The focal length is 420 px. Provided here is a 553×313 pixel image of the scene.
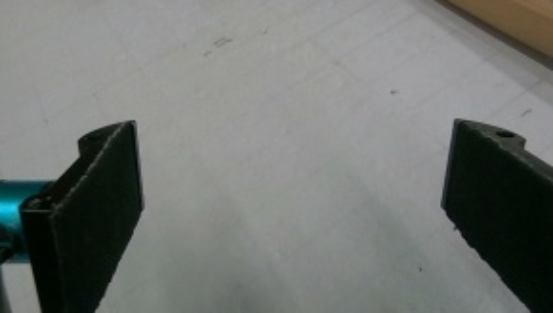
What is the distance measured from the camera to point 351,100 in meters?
0.163

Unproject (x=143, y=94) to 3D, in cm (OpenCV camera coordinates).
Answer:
(-5.9, -2.8, 18.0)

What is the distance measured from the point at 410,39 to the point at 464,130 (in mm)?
97

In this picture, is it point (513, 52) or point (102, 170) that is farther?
point (513, 52)

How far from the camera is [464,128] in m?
0.093

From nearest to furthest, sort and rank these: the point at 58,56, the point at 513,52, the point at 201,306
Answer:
the point at 201,306 < the point at 513,52 < the point at 58,56

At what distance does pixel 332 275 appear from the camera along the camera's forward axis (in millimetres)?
125

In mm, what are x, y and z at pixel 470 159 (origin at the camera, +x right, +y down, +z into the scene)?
(42, 0, 92)

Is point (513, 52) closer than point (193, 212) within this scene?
No

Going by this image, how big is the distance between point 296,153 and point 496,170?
0.255 feet

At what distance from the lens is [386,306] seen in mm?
119

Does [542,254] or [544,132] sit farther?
[544,132]

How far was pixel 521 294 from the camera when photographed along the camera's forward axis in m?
0.080

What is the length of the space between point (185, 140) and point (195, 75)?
36 mm

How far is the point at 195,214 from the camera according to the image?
0.143 m

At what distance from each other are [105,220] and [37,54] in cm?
17.4

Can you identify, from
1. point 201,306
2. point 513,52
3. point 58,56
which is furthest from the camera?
point 58,56

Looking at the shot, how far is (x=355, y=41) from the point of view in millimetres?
182

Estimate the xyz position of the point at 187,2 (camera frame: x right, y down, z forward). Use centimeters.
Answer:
(-4.8, -8.2, 21.5)

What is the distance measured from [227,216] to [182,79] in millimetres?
74

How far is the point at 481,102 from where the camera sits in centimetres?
15.4

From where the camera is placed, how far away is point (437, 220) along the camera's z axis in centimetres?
13.1
